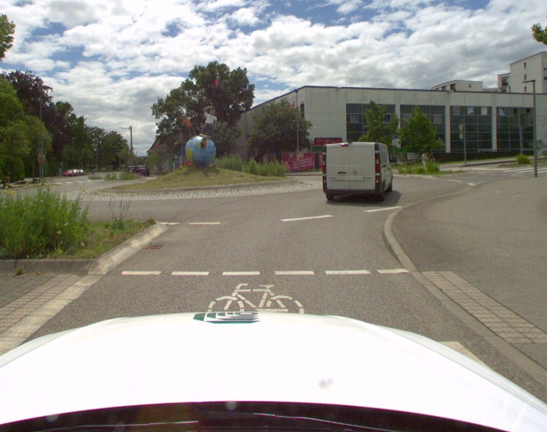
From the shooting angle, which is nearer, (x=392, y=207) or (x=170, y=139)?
(x=392, y=207)

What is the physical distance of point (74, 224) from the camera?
6455mm

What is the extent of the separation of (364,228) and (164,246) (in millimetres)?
4089

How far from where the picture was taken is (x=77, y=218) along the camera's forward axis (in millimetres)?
6834

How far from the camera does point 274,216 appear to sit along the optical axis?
10.4m

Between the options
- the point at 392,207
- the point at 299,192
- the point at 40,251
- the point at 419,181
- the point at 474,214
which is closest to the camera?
the point at 40,251

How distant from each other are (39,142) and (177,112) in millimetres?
19706

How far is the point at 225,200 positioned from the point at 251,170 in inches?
461

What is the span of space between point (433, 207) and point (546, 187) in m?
7.28

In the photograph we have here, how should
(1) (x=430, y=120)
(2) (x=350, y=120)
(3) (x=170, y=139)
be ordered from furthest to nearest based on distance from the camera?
(3) (x=170, y=139) > (2) (x=350, y=120) > (1) (x=430, y=120)

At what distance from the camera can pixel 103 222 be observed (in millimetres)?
8607

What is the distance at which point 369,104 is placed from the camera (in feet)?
168

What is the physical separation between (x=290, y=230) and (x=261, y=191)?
8373 mm

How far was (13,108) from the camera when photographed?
4407 cm

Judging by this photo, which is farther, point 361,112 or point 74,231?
point 361,112

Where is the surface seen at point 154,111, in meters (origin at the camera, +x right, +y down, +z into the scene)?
(-17.63, -15.00, 54.59)

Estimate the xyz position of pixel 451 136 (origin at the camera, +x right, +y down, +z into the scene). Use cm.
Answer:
(2371, -1099, 5633)

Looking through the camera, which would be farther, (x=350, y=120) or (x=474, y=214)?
(x=350, y=120)

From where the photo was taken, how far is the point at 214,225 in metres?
9.18

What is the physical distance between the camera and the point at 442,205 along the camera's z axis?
11.1 m

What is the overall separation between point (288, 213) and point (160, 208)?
13.9 ft

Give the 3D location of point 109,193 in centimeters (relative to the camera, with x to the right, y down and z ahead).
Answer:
(-835, -106, 1899)

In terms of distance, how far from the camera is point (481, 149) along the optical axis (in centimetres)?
5865
